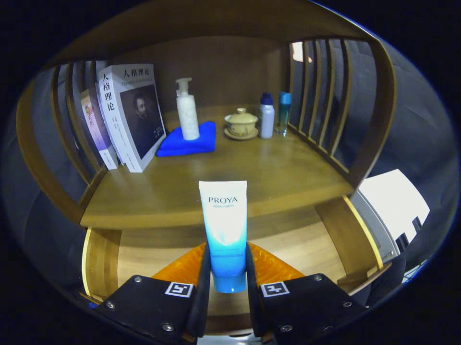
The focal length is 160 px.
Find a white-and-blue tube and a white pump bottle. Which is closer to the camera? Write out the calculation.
White-and-blue tube: pixel (223, 224), depth ≈ 11.6 cm
White pump bottle: pixel (187, 113), depth ≈ 32.2 cm
Depths: 11.6 < 32.2
Closer to the camera: white-and-blue tube
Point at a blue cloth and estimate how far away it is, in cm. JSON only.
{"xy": [188, 145], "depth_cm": 34.1}
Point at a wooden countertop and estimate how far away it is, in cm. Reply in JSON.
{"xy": [184, 185], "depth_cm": 26.7}
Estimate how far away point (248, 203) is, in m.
0.232
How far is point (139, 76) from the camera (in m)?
0.217
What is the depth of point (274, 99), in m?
0.412
